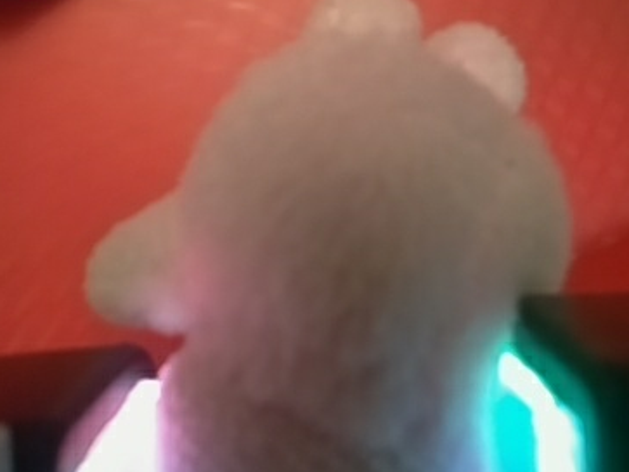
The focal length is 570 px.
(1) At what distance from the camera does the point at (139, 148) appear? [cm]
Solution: 14.7cm, roughly.
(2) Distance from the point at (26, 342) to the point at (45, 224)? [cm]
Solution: I'd say 3.4cm.
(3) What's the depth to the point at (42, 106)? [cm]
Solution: 14.4cm, roughly.
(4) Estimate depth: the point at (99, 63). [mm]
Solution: 141mm from the camera.
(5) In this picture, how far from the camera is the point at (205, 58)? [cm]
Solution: That's 14.2cm.
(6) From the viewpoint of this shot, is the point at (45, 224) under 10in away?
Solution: Yes
